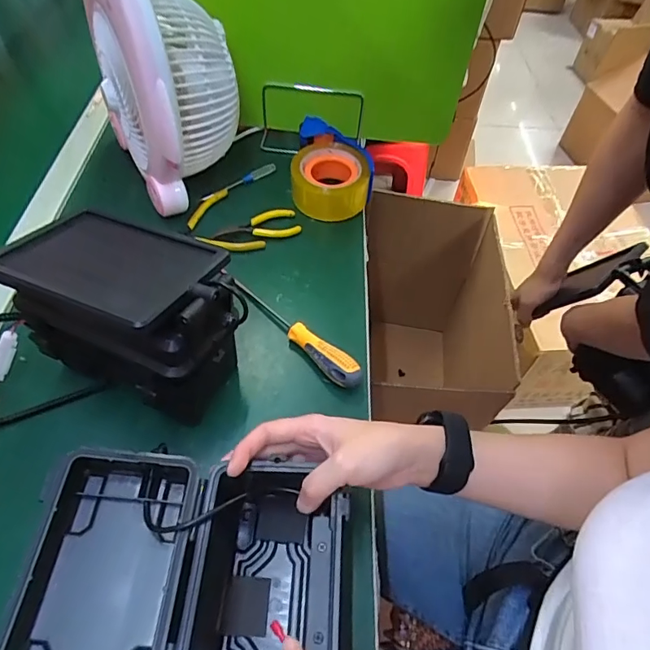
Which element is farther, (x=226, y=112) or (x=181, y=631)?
(x=226, y=112)

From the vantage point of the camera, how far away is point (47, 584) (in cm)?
32.9

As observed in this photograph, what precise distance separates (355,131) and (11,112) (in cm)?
118.5

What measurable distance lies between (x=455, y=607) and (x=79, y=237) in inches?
21.88

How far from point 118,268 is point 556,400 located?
1.13 m

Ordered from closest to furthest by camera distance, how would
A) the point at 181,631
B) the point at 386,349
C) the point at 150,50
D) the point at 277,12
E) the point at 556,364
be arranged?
the point at 181,631 → the point at 150,50 → the point at 277,12 → the point at 556,364 → the point at 386,349

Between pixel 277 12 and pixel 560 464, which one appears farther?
pixel 277 12

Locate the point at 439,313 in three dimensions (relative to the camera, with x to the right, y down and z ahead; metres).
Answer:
(0.320, -0.032, 1.315)

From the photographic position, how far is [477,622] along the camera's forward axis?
486 mm

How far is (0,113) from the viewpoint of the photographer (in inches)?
54.35

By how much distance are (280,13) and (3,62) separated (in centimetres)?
96.6

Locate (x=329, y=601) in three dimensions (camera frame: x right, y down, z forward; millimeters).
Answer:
(3, 181, 309)

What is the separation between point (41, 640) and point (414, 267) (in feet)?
3.45

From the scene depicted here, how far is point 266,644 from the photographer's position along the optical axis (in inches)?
14.00

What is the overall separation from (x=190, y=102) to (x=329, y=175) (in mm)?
207

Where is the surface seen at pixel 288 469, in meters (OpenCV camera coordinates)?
(-0.028, 0.111, 0.361)

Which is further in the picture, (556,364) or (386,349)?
(386,349)

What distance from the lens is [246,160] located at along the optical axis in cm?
69.5

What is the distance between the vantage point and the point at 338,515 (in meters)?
0.34

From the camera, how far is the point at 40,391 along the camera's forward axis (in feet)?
1.54

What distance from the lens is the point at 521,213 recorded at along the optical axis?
123.8cm

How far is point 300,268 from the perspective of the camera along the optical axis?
58.5 cm

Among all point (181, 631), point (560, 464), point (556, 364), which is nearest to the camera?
point (181, 631)
